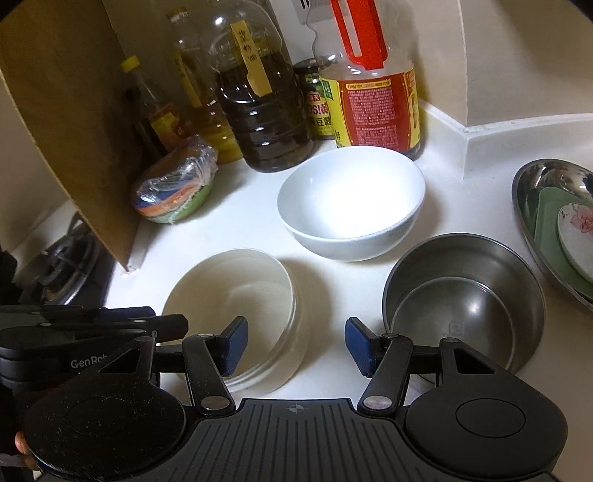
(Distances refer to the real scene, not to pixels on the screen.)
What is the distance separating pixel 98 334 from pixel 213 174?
0.283 meters

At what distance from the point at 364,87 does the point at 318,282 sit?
0.649 ft

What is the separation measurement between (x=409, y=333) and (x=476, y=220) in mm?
139

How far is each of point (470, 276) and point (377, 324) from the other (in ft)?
0.279

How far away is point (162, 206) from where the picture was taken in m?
0.320

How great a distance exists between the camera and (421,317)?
0.194 m

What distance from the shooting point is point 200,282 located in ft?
0.741

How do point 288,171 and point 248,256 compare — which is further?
point 288,171

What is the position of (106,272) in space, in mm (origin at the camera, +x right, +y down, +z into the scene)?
(-292, 24, 359)

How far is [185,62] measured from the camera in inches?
12.05

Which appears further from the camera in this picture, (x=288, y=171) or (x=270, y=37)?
(x=288, y=171)

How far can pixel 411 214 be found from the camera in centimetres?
17.7

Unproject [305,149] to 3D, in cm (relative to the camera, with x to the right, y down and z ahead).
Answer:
(1.4, -14.9, 36.5)

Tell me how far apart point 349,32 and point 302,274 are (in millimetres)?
245

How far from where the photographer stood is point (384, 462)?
1.52 inches

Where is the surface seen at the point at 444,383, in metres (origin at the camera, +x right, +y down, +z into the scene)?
(0.039, 0.033, 0.060)

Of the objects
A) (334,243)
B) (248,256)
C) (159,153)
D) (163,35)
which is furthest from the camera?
(159,153)

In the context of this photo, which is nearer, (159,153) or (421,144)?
(421,144)

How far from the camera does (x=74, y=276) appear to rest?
1.195ft

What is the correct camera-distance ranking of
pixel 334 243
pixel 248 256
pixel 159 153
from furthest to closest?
pixel 159 153 → pixel 248 256 → pixel 334 243

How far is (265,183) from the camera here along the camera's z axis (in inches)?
14.46

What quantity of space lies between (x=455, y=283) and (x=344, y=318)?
95 mm

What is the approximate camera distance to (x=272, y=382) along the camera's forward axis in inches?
6.92
